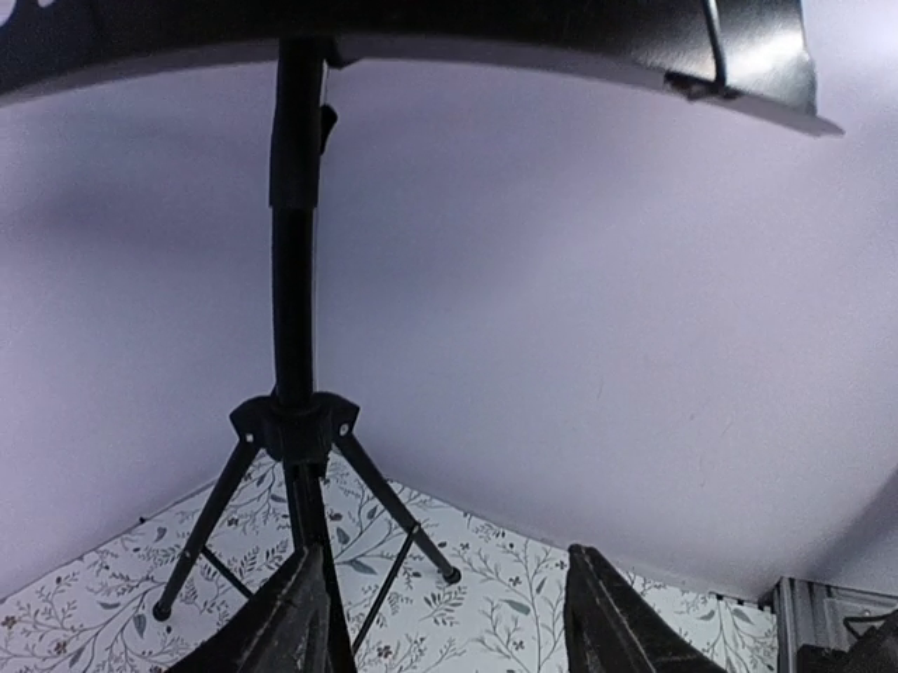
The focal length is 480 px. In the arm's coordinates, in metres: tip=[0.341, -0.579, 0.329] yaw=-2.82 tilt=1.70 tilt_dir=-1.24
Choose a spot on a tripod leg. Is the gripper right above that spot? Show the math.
Tripod leg: pixel (242, 459)
Spot straight below the gripper: below the picture
Error right in the picture ≈ -0.107 m
Error up in the picture ≈ 0.139 m
Picture right, in the arm's axes = (cos(yaw), sin(yaw)) = (cos(-2.82), sin(-2.82)) = (-0.949, -0.316)
Picture up, in the arm's axes = (-sin(yaw), cos(yaw)) = (0.316, -0.949)
Move = error right · picture right + error up · picture up = -0.107 · (-0.949, -0.316) + 0.139 · (0.316, -0.949) = (0.145, -0.098) m
New position = tip + move = (0.341, -0.579) + (0.145, -0.098) = (0.486, -0.677) m
Length of the move = √(0.145² + (-0.098)²) = 0.175 m
Lined up (within 0.02 m)? 0.175 ≥ 0.02, so no
